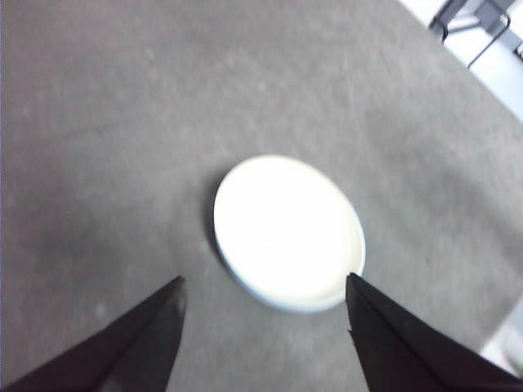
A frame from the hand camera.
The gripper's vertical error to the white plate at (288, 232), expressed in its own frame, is 0.141 metres down.
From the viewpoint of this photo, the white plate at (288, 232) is 0.481 metres away.
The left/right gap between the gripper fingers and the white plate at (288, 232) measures 0.025 metres right.
